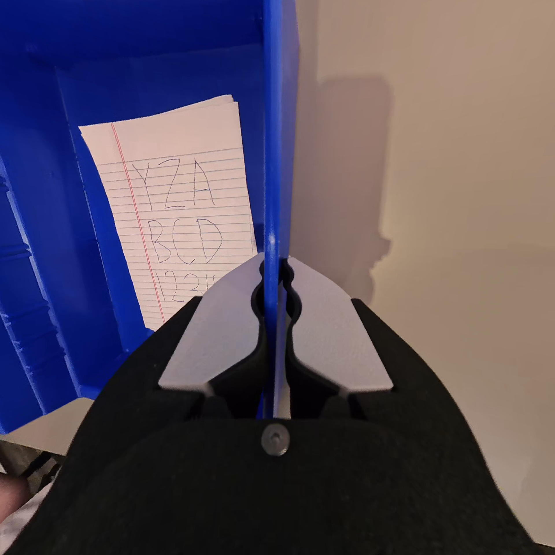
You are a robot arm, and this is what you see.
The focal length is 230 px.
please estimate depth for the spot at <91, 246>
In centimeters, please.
Approximately 21.1 centimeters.
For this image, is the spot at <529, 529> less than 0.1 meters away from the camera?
Nope.
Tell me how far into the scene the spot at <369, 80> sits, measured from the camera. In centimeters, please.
Approximately 13.7 centimeters.
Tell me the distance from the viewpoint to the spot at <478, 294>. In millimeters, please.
Approximately 160 millimeters.
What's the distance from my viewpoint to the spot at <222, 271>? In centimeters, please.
Approximately 19.8 centimeters.
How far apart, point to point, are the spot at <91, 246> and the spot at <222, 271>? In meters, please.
Approximately 0.124 meters.
